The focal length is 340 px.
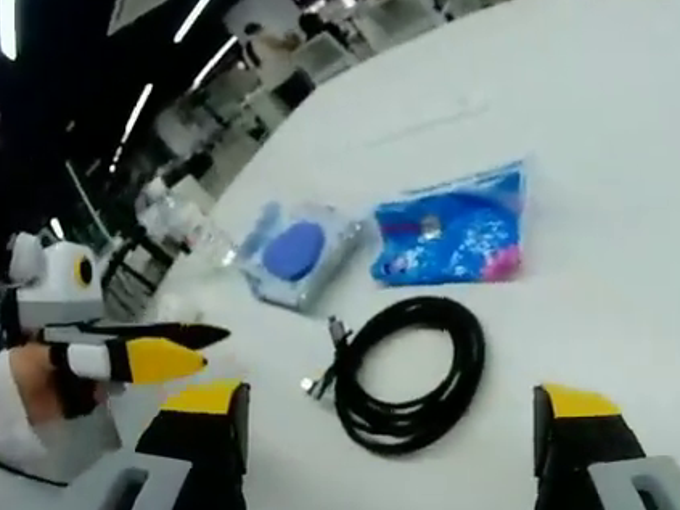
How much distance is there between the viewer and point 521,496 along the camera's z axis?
4.54 inches

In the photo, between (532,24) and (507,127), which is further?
(532,24)

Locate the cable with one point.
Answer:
(407, 372)

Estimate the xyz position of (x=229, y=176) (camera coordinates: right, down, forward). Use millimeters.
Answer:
(-1618, -1098, 4625)

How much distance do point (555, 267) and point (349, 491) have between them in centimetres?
19.1

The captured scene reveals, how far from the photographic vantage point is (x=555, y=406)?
0.257 ft

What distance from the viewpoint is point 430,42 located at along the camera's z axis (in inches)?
28.92

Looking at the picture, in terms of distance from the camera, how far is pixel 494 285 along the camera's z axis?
0.206 meters

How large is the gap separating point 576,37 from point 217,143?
5.243 m

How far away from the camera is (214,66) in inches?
168.89

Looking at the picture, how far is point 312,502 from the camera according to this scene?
0.182 metres

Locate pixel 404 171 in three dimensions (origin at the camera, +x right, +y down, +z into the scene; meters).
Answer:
(0.072, -0.094, 0.371)

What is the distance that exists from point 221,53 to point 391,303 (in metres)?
5.283

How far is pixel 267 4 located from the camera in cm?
379.6

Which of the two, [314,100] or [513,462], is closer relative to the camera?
[513,462]

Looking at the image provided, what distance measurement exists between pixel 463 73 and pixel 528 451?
52.0 centimetres

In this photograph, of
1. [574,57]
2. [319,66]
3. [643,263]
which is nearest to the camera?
[643,263]

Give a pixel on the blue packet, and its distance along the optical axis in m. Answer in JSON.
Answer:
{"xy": [455, 235], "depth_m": 0.246}

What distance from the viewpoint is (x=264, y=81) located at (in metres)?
3.089

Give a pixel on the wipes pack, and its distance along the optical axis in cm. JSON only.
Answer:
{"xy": [294, 251], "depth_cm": 38.5}
